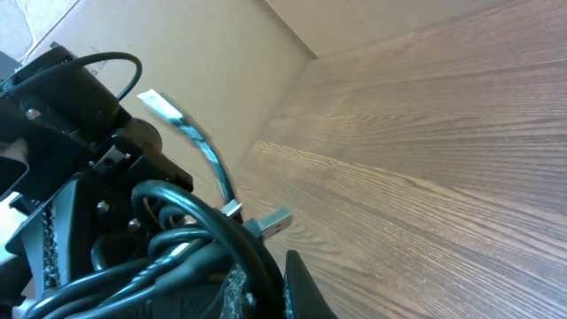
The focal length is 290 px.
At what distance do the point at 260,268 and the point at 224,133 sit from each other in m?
0.98

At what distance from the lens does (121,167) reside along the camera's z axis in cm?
18.3

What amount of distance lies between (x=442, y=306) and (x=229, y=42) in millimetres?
963

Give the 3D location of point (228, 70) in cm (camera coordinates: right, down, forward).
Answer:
(-18.7, -31.0, 101.6)

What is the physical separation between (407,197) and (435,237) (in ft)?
0.27

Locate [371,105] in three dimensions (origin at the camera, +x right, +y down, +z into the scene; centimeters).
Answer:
(20.5, -12.1, 65.2)

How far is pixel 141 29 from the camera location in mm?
896

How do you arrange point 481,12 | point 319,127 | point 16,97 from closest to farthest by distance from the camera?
point 16,97, point 481,12, point 319,127

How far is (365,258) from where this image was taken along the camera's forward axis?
44.0cm

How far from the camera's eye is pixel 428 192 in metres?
0.42

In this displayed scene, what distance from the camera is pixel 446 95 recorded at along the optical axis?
1.645ft

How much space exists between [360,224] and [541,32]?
401 mm

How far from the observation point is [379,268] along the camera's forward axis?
414 mm

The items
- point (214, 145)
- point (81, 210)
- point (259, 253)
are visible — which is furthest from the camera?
point (214, 145)

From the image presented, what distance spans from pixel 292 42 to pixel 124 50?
58.2cm

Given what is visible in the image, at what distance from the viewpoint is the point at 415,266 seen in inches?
14.79

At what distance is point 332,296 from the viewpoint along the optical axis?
44.5cm

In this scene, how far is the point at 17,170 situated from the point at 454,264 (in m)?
0.42

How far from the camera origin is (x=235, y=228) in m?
0.09

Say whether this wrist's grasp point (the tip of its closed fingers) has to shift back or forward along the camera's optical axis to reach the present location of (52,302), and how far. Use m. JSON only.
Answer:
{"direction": "forward", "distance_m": 0.024}

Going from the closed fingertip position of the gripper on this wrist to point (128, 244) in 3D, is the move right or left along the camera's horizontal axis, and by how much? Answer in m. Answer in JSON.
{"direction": "left", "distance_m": 0.088}

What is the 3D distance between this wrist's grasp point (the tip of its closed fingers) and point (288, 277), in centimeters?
2.3

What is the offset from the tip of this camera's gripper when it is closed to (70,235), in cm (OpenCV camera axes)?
(-10.4, 0.3, 4.6)

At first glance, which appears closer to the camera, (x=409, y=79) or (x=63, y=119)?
(x=63, y=119)

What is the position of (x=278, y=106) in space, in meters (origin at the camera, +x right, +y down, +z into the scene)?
(-0.010, -0.194, 1.087)

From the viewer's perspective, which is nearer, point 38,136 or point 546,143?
point 38,136

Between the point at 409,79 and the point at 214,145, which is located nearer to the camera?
the point at 409,79
